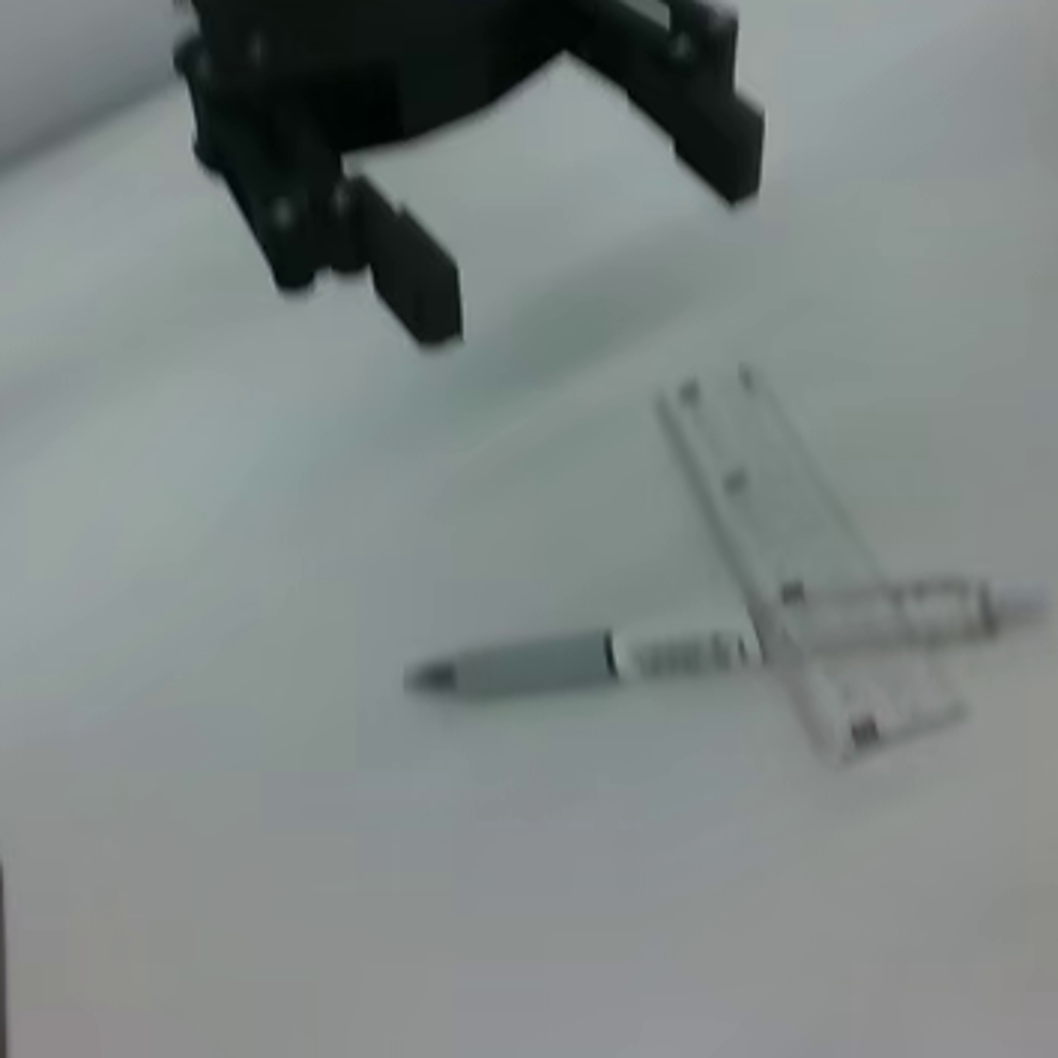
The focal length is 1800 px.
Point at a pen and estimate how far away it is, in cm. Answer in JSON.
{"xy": [919, 611], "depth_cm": 39.0}
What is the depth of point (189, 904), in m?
0.41
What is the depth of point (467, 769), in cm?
41.4
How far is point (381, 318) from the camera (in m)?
0.59
